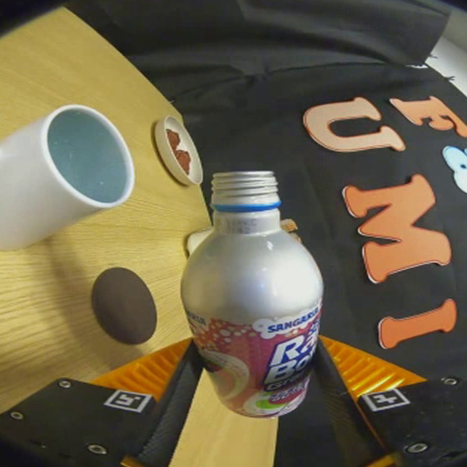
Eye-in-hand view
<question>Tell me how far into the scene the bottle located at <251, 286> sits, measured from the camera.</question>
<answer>about 9.8 centimetres</answer>
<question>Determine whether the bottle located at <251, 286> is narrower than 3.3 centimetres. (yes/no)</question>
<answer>no</answer>
